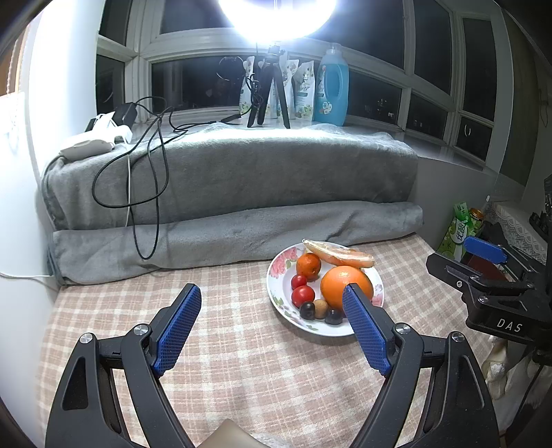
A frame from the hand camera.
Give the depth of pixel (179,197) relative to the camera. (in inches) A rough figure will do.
I'd say 13 inches.
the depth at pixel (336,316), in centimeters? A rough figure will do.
25 centimeters, roughly.
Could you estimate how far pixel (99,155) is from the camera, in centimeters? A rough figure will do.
27 centimeters or so.
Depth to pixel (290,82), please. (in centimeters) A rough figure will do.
About 58 centimeters from the camera.
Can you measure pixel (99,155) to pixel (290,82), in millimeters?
It's about 598 millimeters.
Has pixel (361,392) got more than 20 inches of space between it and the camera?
No
